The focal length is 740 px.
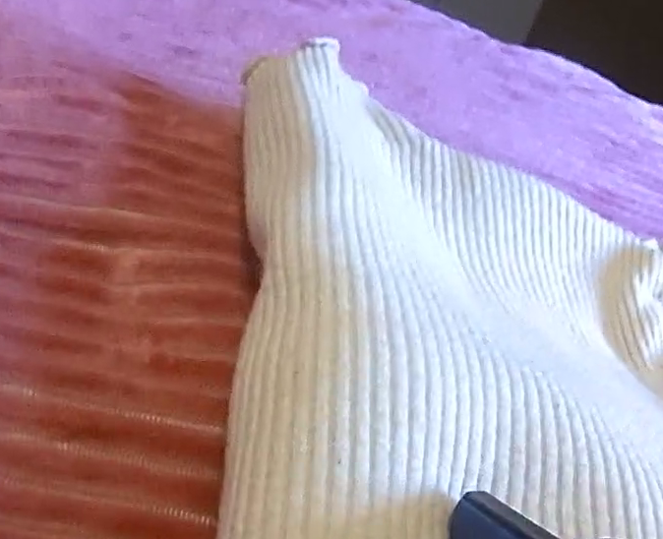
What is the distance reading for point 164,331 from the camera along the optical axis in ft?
0.648

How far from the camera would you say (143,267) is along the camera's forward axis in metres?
0.210

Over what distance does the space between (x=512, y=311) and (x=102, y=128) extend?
151 millimetres

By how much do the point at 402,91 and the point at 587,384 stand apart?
198 millimetres

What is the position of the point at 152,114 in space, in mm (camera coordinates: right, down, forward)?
(-65, -58, 262)

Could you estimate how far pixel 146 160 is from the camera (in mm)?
242

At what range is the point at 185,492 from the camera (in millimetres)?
167

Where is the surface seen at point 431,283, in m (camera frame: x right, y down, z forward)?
(0.025, 0.003, 0.183)

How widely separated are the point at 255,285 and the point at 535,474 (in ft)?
0.343

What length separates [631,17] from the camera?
1601 millimetres

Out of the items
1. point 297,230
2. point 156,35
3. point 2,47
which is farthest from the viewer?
point 156,35

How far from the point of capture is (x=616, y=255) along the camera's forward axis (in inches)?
9.52

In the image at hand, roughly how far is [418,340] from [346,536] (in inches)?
1.98

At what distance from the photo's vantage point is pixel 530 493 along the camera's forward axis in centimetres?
14.4

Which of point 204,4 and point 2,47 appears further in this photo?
point 204,4

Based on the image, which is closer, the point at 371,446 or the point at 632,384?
the point at 371,446

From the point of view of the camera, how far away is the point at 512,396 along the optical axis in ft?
0.529

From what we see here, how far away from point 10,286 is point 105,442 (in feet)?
0.176

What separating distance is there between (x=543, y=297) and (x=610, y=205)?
13.9 centimetres

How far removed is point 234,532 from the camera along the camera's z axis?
12.9cm

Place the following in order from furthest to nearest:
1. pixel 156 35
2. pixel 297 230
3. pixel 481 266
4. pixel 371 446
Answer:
1. pixel 156 35
2. pixel 481 266
3. pixel 297 230
4. pixel 371 446

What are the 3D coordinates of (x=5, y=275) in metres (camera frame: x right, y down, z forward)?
(-0.089, 0.001, 0.189)
